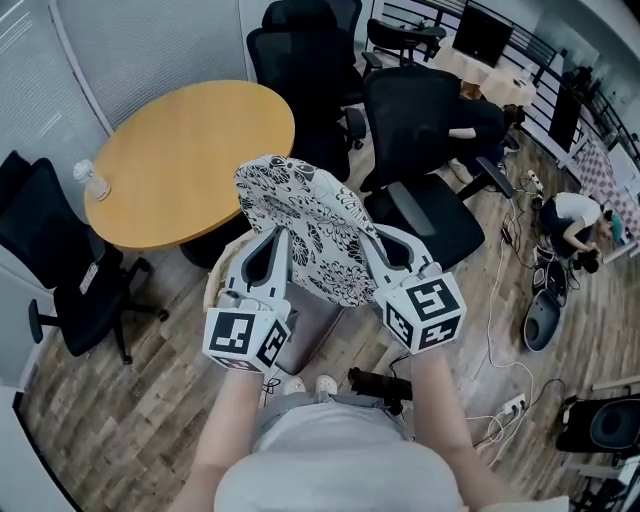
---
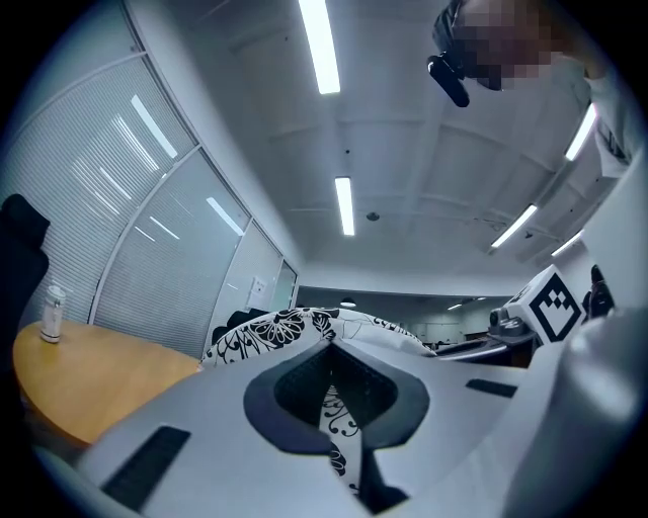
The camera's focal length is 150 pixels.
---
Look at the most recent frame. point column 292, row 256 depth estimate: 3.2 metres
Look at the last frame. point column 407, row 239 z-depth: 3.6 metres
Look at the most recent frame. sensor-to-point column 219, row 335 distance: 0.9 metres
